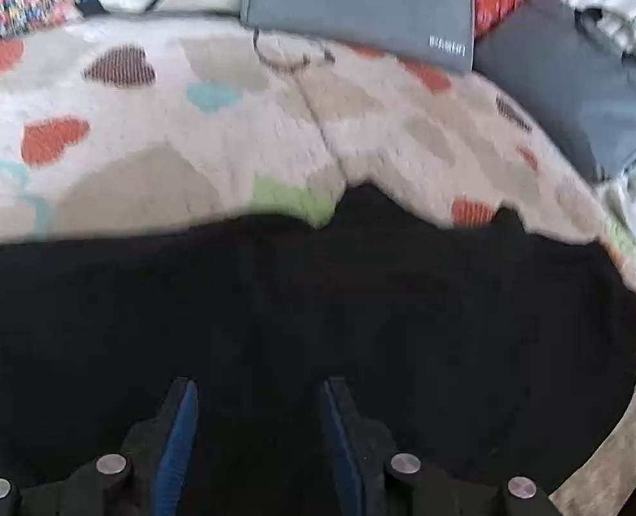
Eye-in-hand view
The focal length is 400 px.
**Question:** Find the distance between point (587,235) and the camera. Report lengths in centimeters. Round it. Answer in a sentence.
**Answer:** It's about 42 cm away.

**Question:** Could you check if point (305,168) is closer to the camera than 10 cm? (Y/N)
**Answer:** N.

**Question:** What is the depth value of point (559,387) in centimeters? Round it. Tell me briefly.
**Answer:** Estimated at 23 cm.

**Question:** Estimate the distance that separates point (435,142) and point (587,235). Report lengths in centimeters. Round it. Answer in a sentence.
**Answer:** I'd say 24 cm.

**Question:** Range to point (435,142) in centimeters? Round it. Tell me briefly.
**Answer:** 38 cm, roughly.

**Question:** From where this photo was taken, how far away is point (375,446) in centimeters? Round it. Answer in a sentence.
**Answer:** It's roughly 8 cm from the lens.

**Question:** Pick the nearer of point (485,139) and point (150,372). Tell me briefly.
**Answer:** Point (150,372), it seems.

